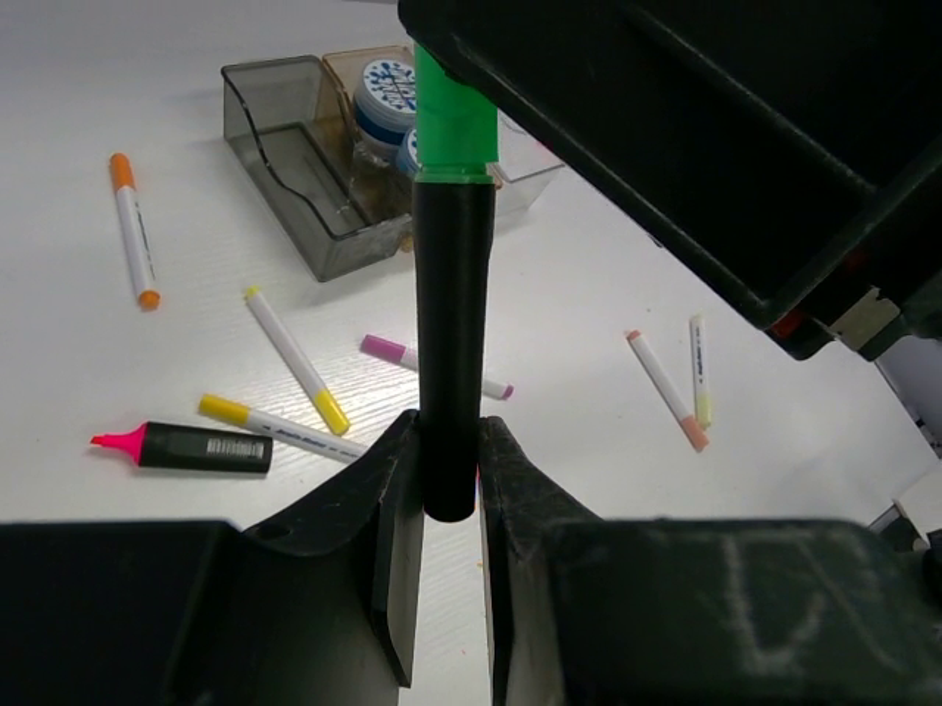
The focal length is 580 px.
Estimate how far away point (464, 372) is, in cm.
12.0
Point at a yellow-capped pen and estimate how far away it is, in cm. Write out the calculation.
Pixel: (280, 337)
Edges: (248, 288), (344, 432)
Size in the image = √((344 − 248)² + (432 − 288)²) = 173 px
Actual size ≈ 12.3 cm
Depth = focal length × actual size / size in the image = 580 × 12.3 / 173 = 41.2 cm
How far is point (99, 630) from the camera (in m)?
0.031
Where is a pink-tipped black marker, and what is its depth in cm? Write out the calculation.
Pixel: (155, 444)
Edges: (179, 468), (182, 425)
Size in the image = √((182 − 179)² + (468 − 425)²) = 43 px
Actual size ≈ 2.5 cm
Depth = focal length × actual size / size in the image = 580 × 2.5 / 43 = 33.7 cm
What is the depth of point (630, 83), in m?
0.091
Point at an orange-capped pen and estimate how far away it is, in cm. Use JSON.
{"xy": [122, 177], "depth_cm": 40.3}
